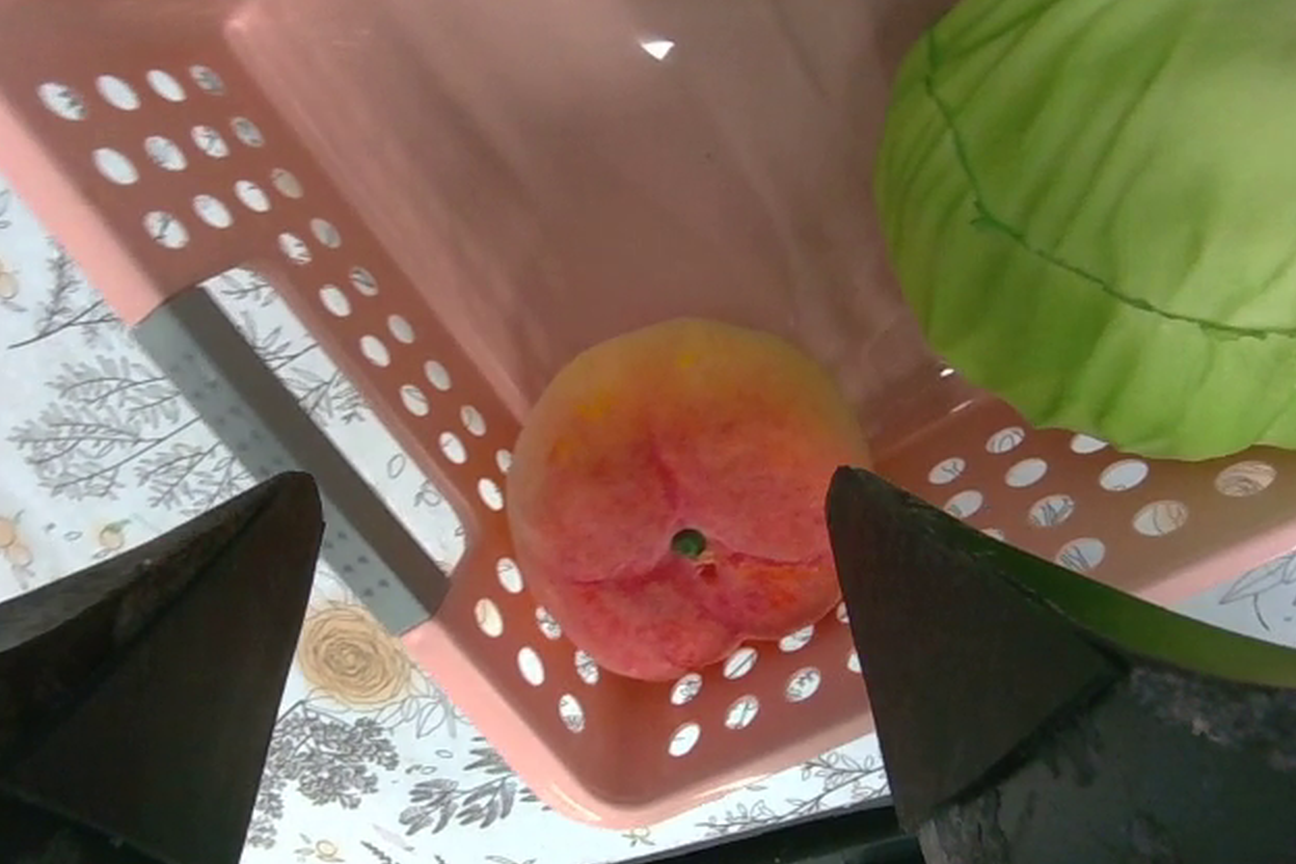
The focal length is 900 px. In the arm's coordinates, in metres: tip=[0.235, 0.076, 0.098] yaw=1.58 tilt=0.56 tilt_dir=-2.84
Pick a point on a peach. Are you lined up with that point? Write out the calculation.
Peach: at (688, 435)
Going straight down, the gripper lands at: (599, 428)
Offset right in the picture ~ 0.017 m
Offset up in the picture ~ 0.000 m
Picture right, in the arm's axes = (cos(yaw), sin(yaw)) = (cos(1.58), sin(1.58)) = (-0.009, 1.000)
Picture up, in the arm's axes = (-sin(yaw), cos(yaw)) = (-1.000, -0.009)
Move = offset right * picture right + offset up * picture up = 0.017 * (-0.009, 1.000) + 0.000 * (-1.000, -0.009) = (0.000, 0.017) m
Target = tip + move = (0.235, 0.076) + (0.000, 0.017) = (0.235, 0.093) m
Distance to move = sqrt(0.000**2 + 0.017**2) = 0.017 m
Lined up (within 0.02 m)? 0.017 < 0.02, so yes
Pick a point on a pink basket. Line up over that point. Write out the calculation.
Pink basket: at (511, 86)
Going straight down, the gripper lands at: (599, 428)
Offset right in the picture ~ -0.032 m
Offset up in the picture ~ 0.061 m
Picture right, in the arm's axes = (cos(yaw), sin(yaw)) = (cos(1.58), sin(1.58)) = (-0.009, 1.000)
Picture up, in the arm's axes = (-sin(yaw), cos(yaw)) = (-1.000, -0.009)
Move = offset right * picture right + offset up * picture up = -0.032 * (-0.009, 1.000) + 0.061 * (-1.000, -0.009) = (-0.061, -0.033) m
Target = tip + move = (0.235, 0.076) + (-0.061, -0.033) = (0.174, 0.043) m
Distance to move = sqrt((-0.061)**2 + (-0.033)**2) = 0.069 m
Lined up to begin with (within 0.02 m)? 0.069 >= 0.02, so no
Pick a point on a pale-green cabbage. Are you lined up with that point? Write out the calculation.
Pale-green cabbage: at (1166, 165)
Going straight down, the gripper lands at: (599, 428)
Offset right in the picture ~ 0.082 m
Offset up in the picture ~ 0.054 m
Picture right, in the arm's axes = (cos(yaw), sin(yaw)) = (cos(1.58), sin(1.58)) = (-0.009, 1.000)
Picture up, in the arm's axes = (-sin(yaw), cos(yaw)) = (-1.000, -0.009)
Move = offset right * picture right + offset up * picture up = 0.082 * (-0.009, 1.000) + 0.054 * (-1.000, -0.009) = (-0.055, 0.082) m
Target = tip + move = (0.235, 0.076) + (-0.055, 0.082) = (0.180, 0.158) m
Distance to move = sqrt((-0.055)**2 + 0.082**2) = 0.099 m
Lined up (within 0.02 m)? 0.099 >= 0.02, so no
